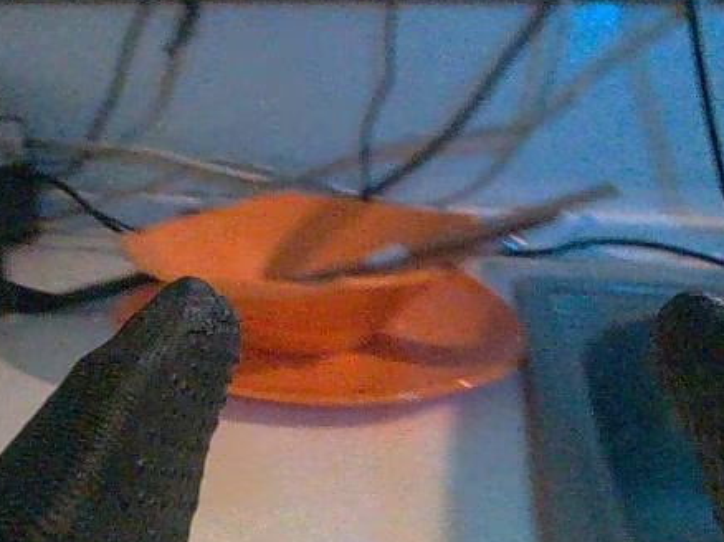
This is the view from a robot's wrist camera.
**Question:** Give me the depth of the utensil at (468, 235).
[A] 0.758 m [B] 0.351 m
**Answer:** B

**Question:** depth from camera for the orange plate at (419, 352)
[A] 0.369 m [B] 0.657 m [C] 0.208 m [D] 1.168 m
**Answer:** A

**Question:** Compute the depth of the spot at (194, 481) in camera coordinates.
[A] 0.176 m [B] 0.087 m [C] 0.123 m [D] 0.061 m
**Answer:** B

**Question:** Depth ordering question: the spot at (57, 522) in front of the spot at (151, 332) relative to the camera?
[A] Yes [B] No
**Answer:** A

